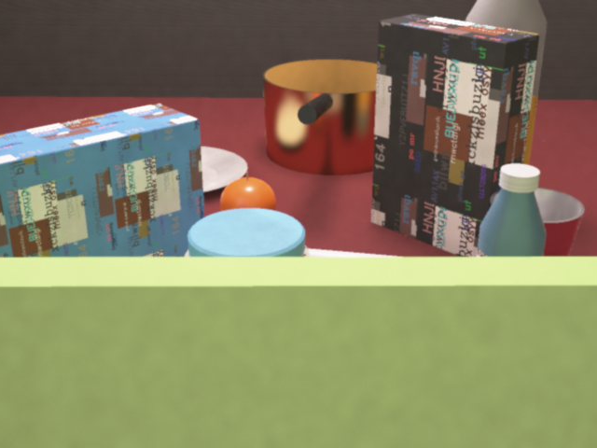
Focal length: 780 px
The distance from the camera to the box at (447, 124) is 808 mm.
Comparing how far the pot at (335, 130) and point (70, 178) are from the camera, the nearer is point (70, 178).
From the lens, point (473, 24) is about 814 mm away.
